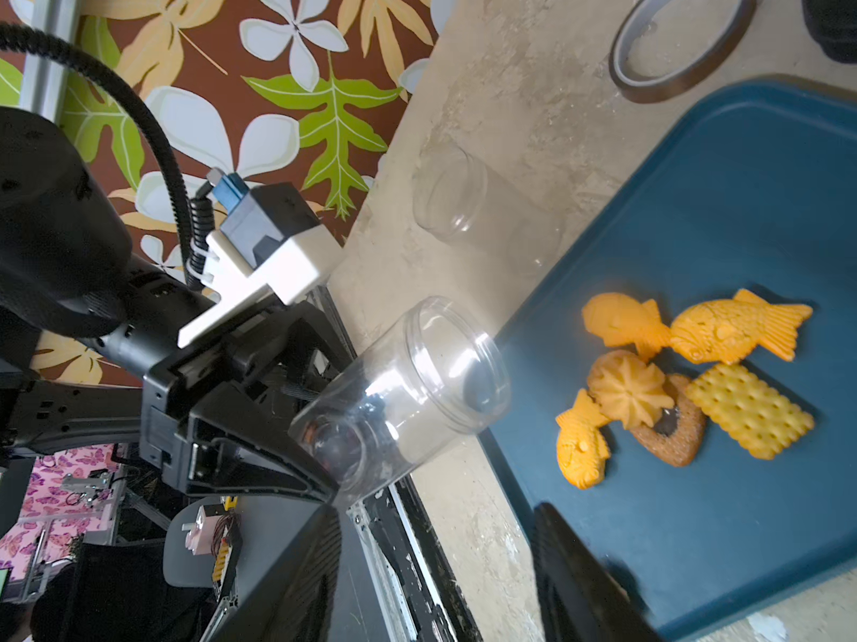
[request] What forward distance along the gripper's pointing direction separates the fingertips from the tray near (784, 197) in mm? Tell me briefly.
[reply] The tray: 157 millimetres.
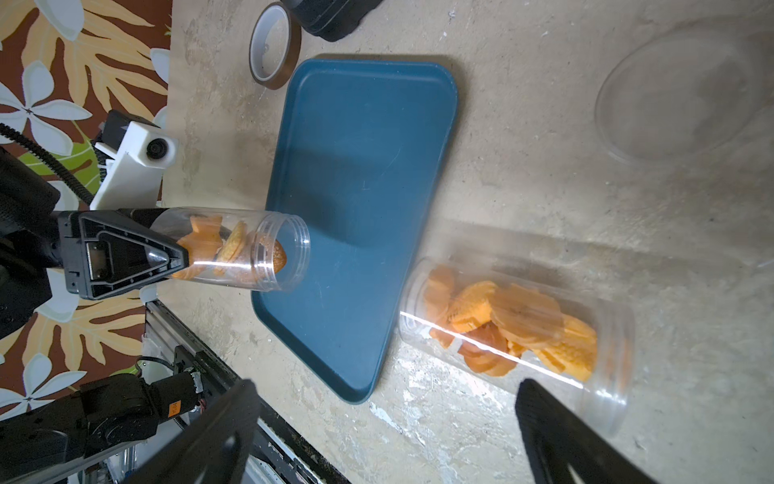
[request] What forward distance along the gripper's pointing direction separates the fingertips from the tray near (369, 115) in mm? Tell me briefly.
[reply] The tray: 231 millimetres.
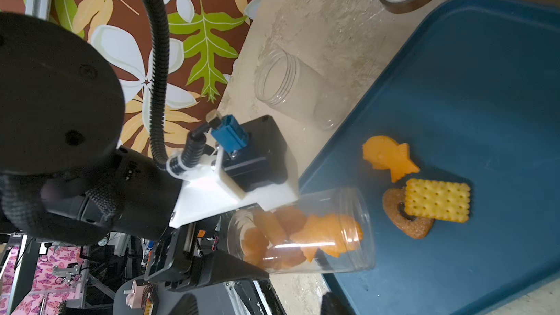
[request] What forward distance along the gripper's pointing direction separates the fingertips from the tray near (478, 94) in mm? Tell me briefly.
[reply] The tray: 161 millimetres.
